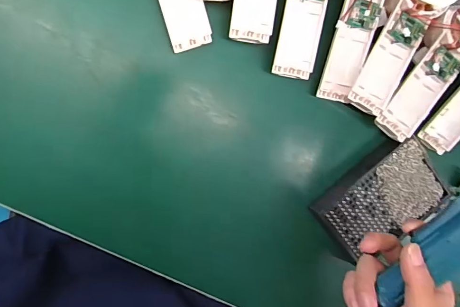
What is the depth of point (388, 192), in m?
0.396
